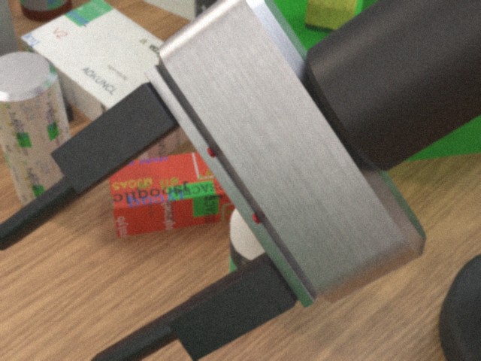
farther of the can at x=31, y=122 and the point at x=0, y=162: The point at x=0, y=162
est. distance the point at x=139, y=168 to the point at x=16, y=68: 12.6 centimeters
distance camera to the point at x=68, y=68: 65.4 centimeters
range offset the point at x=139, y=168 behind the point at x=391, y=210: 29.3 centimeters
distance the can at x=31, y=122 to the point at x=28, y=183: 7.0 centimeters
